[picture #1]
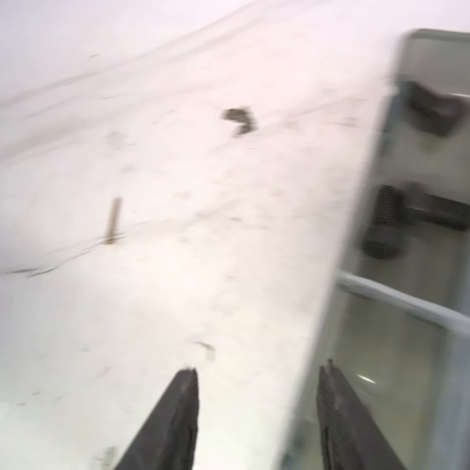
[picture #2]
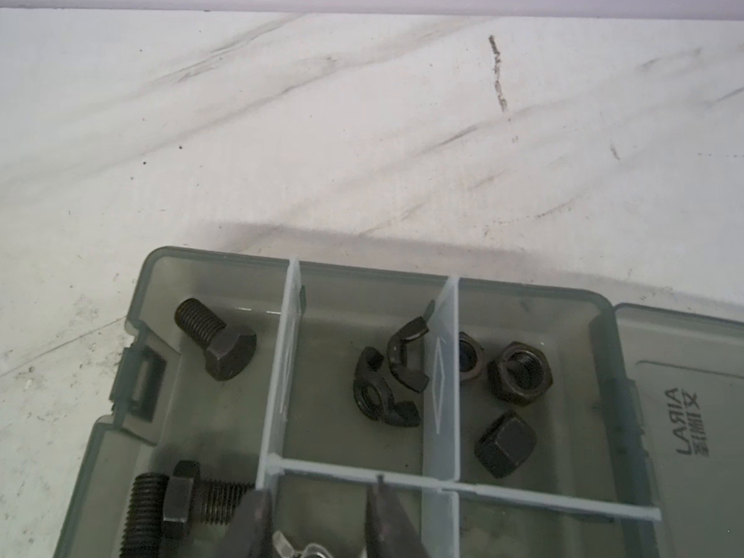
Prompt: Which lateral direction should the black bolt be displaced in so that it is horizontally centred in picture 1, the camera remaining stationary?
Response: left

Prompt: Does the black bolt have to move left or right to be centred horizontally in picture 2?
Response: right

